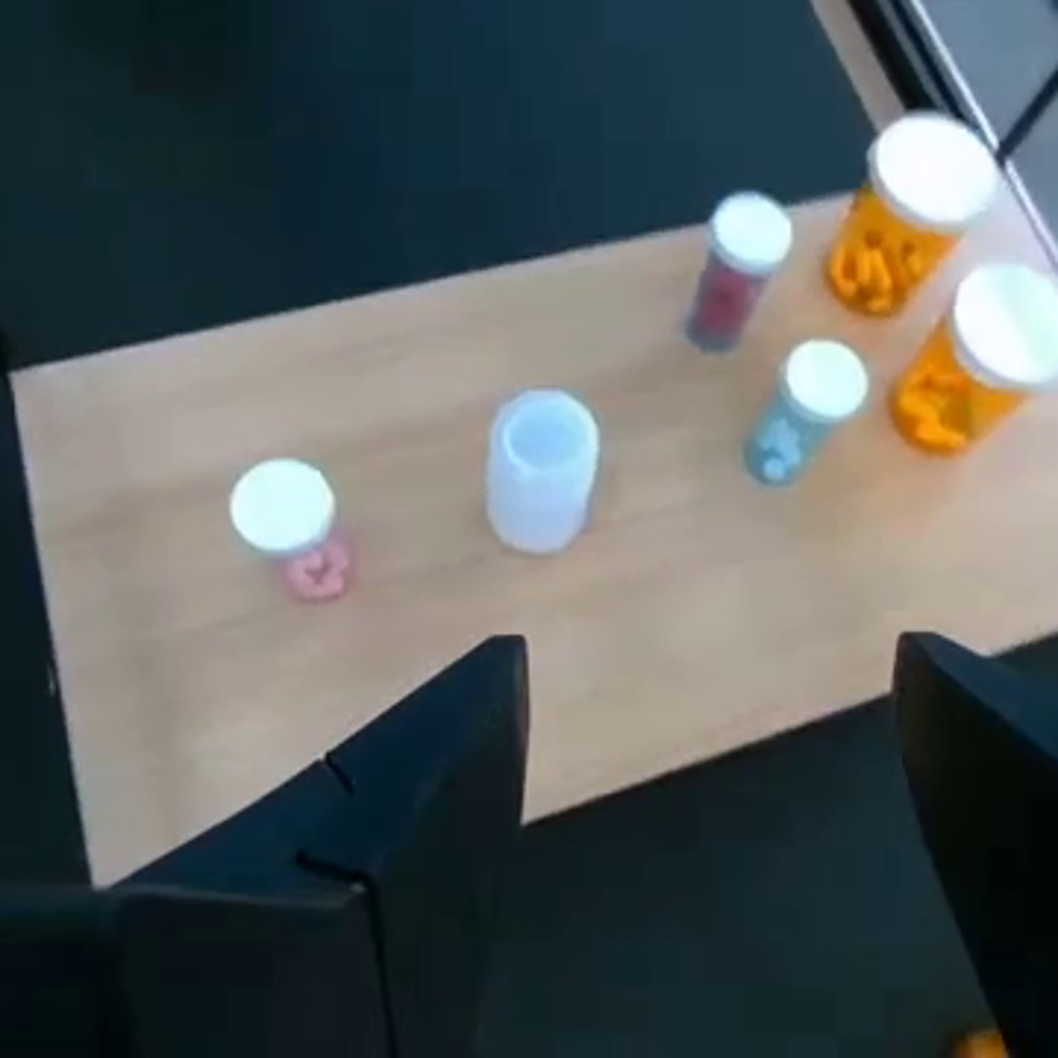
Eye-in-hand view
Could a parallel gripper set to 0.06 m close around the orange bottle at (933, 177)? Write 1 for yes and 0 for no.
1
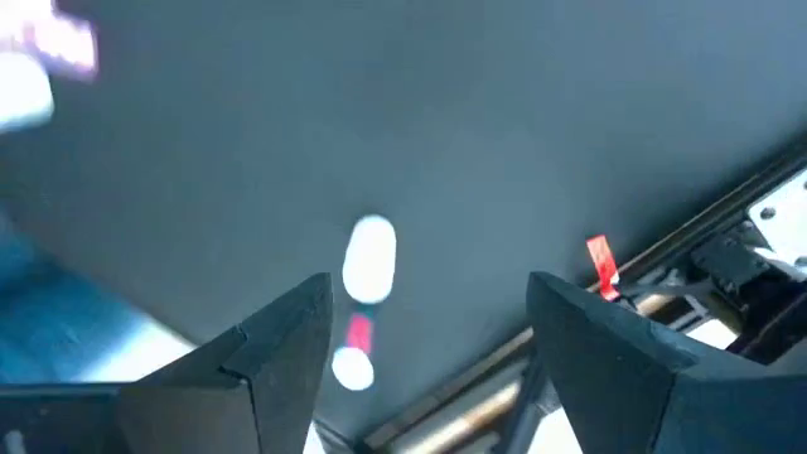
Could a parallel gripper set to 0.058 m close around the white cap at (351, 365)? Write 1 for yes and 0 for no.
1
